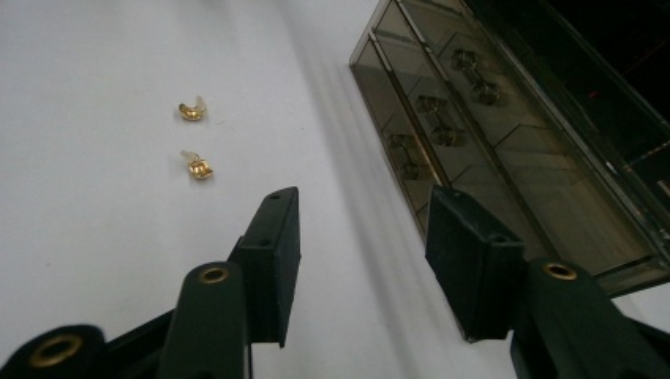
In this image, is the point at x=49, y=327 over 7 centimetres away from the camera?
Answer: Yep.
Of the point at x=240, y=193 and the point at x=604, y=251, which has the smaller depth?
Answer: point at x=604, y=251
how far away is the point at x=342, y=291 from the camera in this shot
(in centimetres) Digits only.
Answer: 17.7
Estimate how far from the lens the point at x=247, y=242 is. (in centimetres) Digits only.
Answer: 7.3
The point at x=362, y=100 — depth, in centimetres? Digits only.
Answer: 27.9
